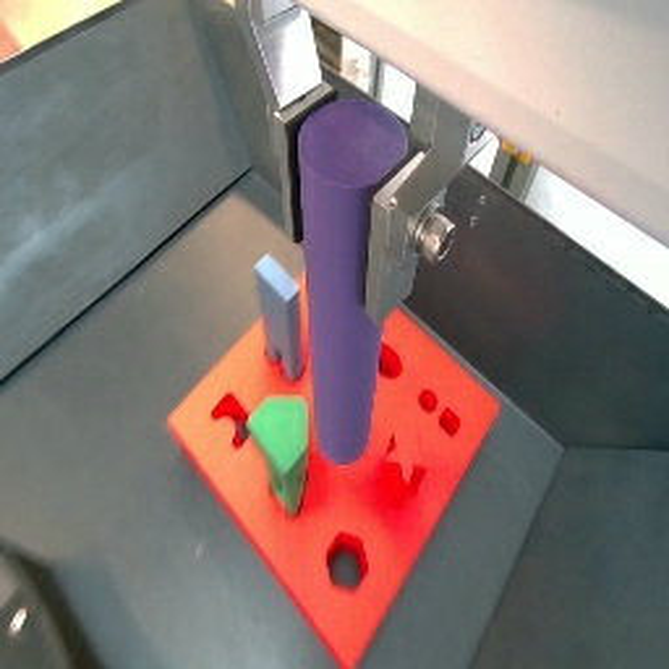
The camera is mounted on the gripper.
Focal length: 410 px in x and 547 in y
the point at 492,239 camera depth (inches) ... 15.5
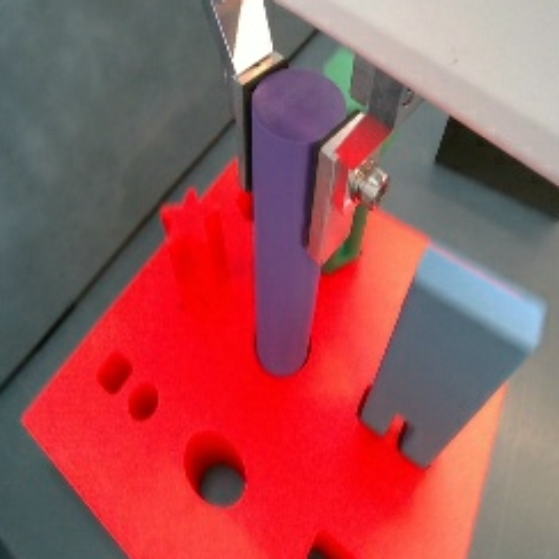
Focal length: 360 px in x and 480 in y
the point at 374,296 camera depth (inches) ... 9.5
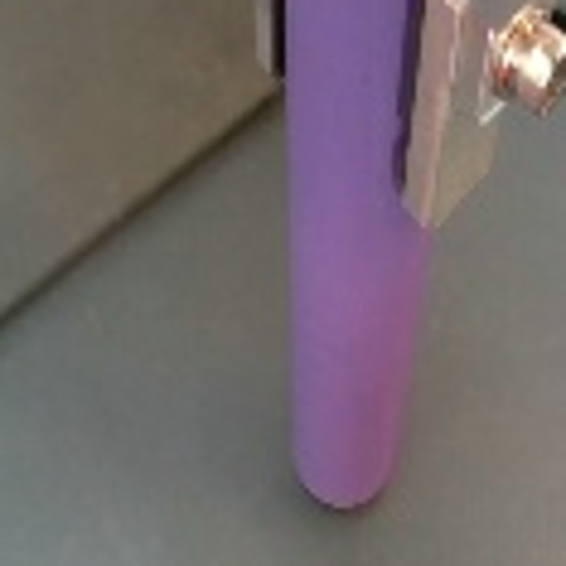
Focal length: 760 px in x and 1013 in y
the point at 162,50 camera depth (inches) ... 11.4
